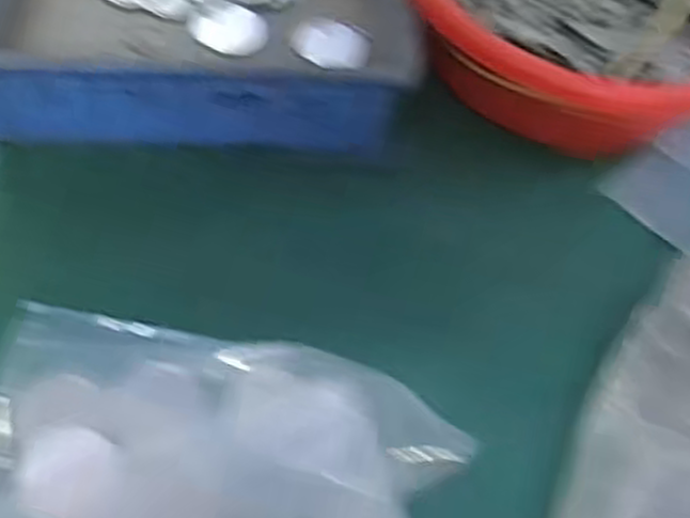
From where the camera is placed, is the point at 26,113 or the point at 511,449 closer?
the point at 511,449

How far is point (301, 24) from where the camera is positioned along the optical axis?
53.0cm

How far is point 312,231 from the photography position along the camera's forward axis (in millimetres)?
475

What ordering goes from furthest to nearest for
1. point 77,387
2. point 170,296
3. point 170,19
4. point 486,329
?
1. point 170,19
2. point 170,296
3. point 486,329
4. point 77,387

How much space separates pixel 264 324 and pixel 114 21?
8.41 inches

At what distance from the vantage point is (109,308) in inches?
18.17

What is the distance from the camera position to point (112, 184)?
47.3 centimetres

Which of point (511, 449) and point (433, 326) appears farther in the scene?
point (433, 326)

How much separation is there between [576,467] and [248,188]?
226 mm

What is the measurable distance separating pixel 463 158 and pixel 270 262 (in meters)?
0.128

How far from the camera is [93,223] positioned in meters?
0.467

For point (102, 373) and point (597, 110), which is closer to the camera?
point (102, 373)

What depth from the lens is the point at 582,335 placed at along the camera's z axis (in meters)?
0.409

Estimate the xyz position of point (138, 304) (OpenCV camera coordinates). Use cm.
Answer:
(-11.4, 2.5, 46.6)

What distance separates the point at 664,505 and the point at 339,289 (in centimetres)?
18.7

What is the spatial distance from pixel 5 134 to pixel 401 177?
21.8 centimetres

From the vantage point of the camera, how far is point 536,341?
0.415 meters

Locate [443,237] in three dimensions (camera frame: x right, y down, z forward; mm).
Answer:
(52, -12, 454)

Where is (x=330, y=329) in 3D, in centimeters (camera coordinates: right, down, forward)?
(-0.8, 3.7, 45.9)

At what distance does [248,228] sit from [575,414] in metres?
0.199

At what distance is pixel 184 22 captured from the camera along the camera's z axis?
52.1 cm

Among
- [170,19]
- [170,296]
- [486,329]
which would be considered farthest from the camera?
[170,19]

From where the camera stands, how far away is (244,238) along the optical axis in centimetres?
47.8
